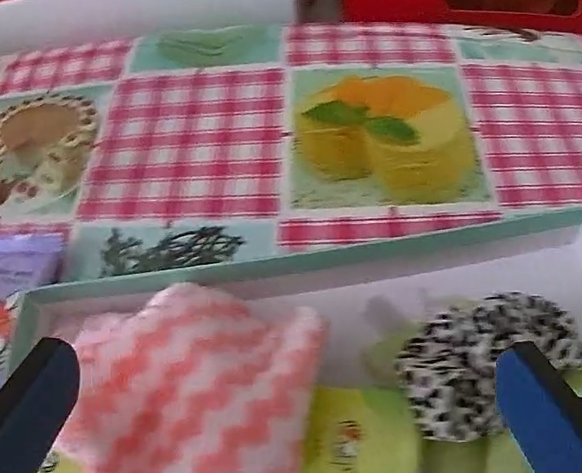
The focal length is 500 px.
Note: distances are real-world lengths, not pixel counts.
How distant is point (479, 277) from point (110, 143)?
0.765 feet

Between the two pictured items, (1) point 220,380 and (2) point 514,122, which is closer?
(1) point 220,380

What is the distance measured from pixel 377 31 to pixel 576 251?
21.3 centimetres

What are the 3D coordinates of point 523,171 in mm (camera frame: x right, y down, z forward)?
(135, -36, 266)

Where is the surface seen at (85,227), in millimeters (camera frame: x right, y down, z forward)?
(-118, -4, 270)

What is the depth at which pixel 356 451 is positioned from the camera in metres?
0.168

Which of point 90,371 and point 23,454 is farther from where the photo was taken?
point 90,371

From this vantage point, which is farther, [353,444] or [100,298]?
[100,298]

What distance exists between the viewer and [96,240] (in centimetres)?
26.4

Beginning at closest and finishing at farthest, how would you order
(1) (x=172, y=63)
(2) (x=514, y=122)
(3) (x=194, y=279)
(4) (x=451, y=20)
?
(3) (x=194, y=279) < (2) (x=514, y=122) < (1) (x=172, y=63) < (4) (x=451, y=20)

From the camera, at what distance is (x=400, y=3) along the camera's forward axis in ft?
1.317

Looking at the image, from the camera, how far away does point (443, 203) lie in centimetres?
25.9

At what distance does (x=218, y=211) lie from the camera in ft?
0.880

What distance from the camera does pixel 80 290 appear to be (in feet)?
0.712

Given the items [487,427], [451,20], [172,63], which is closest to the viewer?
[487,427]

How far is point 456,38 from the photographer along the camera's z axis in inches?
13.07

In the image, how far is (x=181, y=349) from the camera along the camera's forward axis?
0.168 m

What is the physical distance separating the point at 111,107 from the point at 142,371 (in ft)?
0.717

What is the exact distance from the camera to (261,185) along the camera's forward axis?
275mm

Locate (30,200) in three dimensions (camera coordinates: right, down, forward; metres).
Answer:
(-0.164, -0.020, 0.284)

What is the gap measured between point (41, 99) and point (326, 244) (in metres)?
0.244

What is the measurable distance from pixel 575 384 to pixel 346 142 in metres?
0.183

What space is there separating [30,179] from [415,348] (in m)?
0.256
